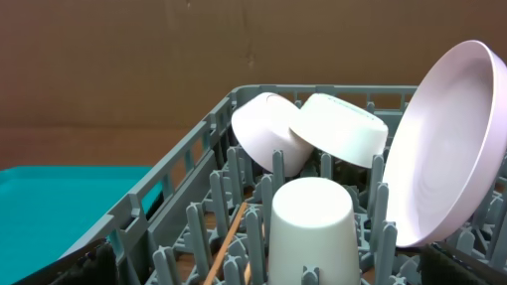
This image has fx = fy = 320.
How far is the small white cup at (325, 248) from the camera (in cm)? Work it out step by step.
Physical size: about 6.0 cm
Edges: (269, 248), (357, 248)
Size in pixels = 357 - 269 = 88 px
Distance = focal length * physical size / size in pixels = 320 * 6.0 / 88 = 21.8 cm
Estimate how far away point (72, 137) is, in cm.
65.8
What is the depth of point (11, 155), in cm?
59.8
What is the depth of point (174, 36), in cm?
58.9
